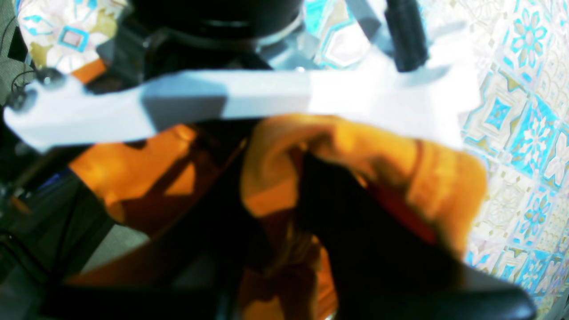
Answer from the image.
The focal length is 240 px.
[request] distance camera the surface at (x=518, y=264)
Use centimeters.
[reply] around 34.1 cm
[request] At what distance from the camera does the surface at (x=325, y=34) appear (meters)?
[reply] around 0.179 m
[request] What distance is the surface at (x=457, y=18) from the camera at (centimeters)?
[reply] around 20.7 cm
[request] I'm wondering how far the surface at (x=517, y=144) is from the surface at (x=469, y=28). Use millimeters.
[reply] around 156 mm
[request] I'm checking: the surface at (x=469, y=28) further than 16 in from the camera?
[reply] no
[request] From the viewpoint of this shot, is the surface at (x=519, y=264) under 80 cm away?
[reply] yes
